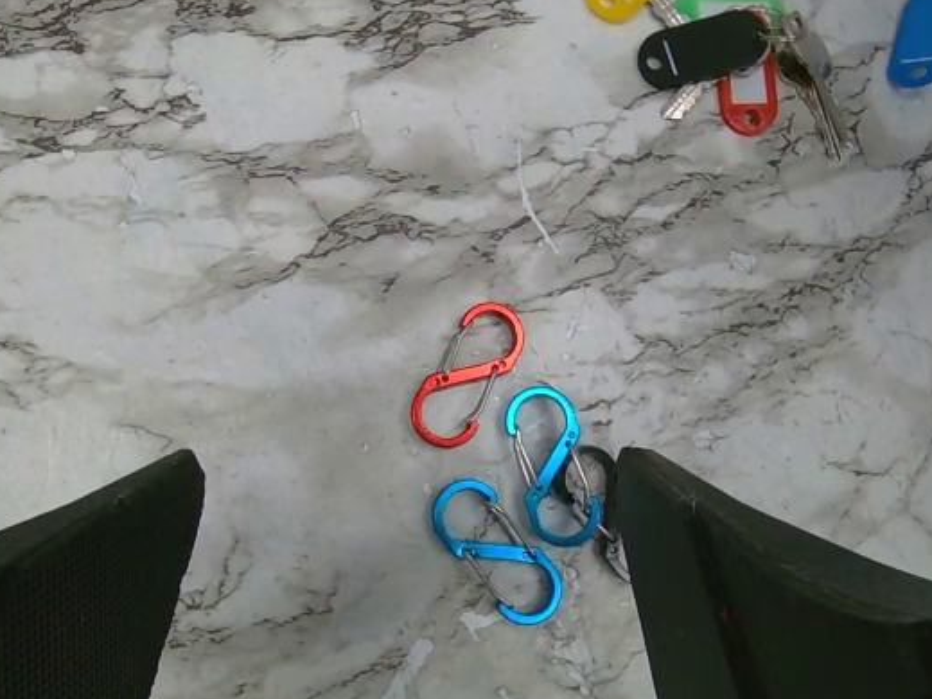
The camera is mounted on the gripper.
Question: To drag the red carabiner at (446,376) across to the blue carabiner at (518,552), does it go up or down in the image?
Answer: down

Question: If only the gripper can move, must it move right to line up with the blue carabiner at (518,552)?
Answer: yes

